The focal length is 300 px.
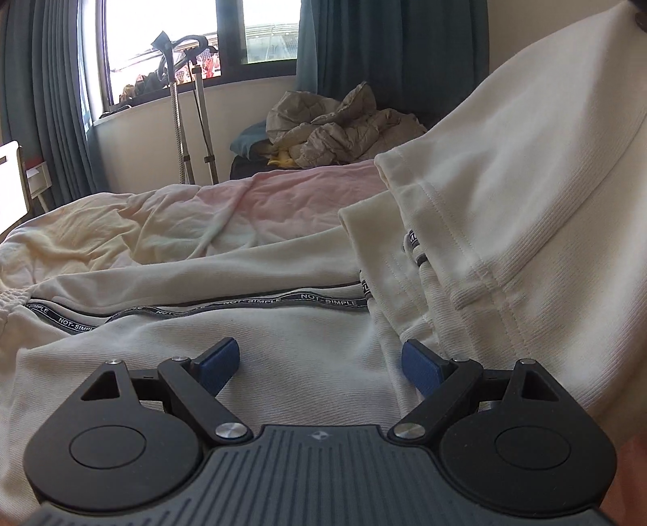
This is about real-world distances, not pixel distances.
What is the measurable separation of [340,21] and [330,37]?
0.118 meters

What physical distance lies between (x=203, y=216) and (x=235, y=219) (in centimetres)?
4.2

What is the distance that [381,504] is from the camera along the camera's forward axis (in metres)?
0.040

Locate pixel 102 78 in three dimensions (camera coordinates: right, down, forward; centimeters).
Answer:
(-129.5, -114.3, 117.2)

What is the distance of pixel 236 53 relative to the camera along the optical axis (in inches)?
52.01

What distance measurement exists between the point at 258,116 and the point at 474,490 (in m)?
1.690

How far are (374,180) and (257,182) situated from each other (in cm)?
18.8

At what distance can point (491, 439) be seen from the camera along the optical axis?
5.2 cm

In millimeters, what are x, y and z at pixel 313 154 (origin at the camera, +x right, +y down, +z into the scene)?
(-24, -433, 1077)

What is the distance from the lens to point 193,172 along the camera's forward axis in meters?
1.393

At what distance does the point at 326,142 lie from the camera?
1075 millimetres

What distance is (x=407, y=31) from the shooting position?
1.255 m

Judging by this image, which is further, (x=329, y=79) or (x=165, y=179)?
(x=165, y=179)

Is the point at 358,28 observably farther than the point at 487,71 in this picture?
No

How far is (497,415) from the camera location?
5.9 cm

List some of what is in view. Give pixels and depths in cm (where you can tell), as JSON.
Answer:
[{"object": "crumpled beige jacket", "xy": [336, 130], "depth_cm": 108.3}, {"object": "cream white garment", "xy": [251, 348]}, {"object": "stand", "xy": [204, 121], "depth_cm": 108.5}]

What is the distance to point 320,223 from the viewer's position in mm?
368

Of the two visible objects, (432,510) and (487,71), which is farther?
(487,71)
